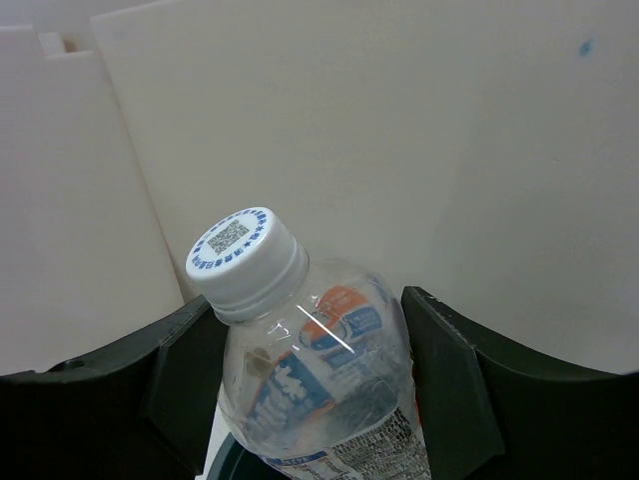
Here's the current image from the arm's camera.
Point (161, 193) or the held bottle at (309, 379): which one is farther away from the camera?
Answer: point (161, 193)
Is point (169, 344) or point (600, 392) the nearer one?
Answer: point (600, 392)
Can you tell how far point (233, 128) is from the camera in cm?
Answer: 49
